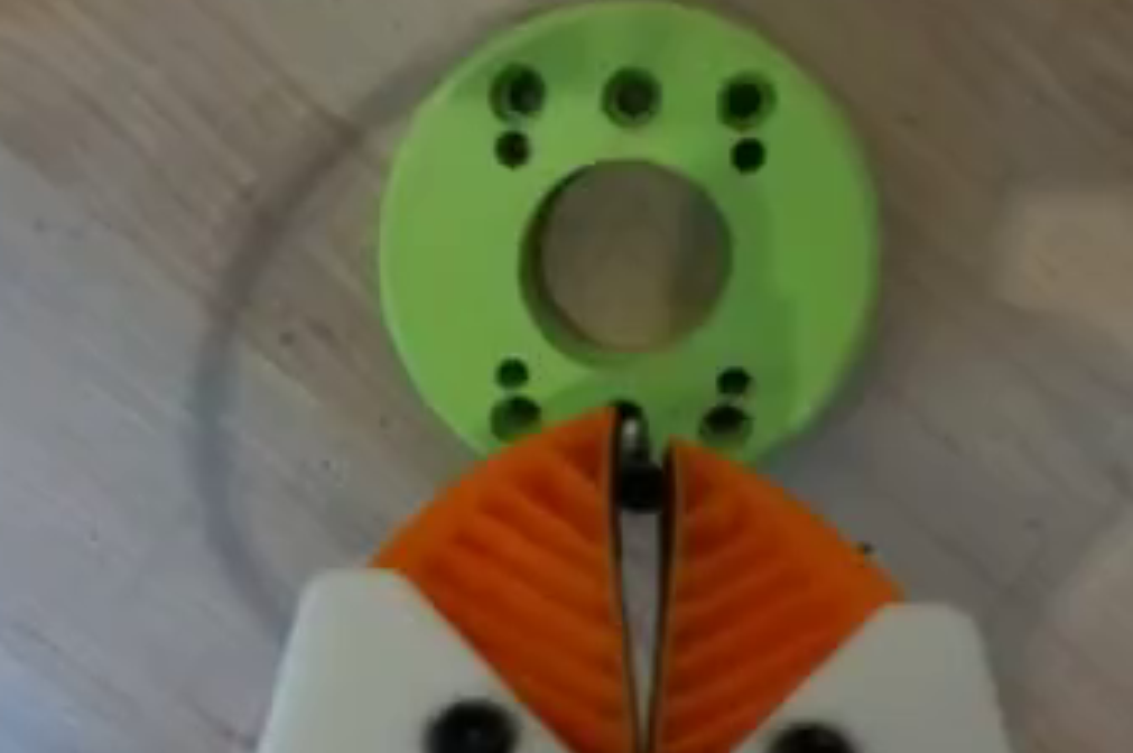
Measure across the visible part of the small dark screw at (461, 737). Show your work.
True size ≈ 1.0 cm
Endpoints: (425, 737), (516, 737)
Size in the image = 516 - 425 = 91 px
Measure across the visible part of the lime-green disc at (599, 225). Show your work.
True size ≈ 8.9 cm
Endpoints: (385, 218), (875, 236)
Size in the image = sqrt((875 - 385)^2 + (236 - 218)^2) = 490 px
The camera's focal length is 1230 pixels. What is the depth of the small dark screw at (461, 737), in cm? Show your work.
Distance from the camera = focal length * true size / size in the image = 1230 * 1.0 / 91 = 13.5 cm
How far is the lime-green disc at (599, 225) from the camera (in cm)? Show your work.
Distance from the camera = focal length * true size / size in the image = 1230 * 8.9 / 490 = 22.3 cm
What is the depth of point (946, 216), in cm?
23.9
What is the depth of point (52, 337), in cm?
25.1
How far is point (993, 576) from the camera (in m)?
0.260
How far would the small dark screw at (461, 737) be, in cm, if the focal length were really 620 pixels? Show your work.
Distance from the camera = focal length * true size / size in the image = 620 * 1.0 / 91 = 6.8 cm
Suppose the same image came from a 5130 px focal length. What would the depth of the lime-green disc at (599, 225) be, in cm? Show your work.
Distance from the camera = focal length * true size / size in the image = 5130 * 8.9 / 490 = 93.2 cm
